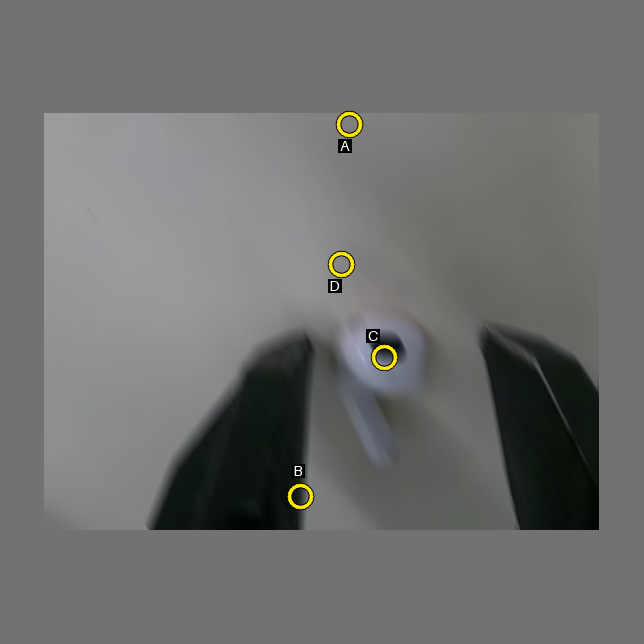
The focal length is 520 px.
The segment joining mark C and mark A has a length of 4.5 centimeters.
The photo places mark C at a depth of 9.9 centimeters.
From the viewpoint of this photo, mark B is 8.4 centimeters away.
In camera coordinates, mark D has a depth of 10.0 centimeters.
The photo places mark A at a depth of 9.1 centimeters.
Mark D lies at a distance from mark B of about 4.3 centimeters.
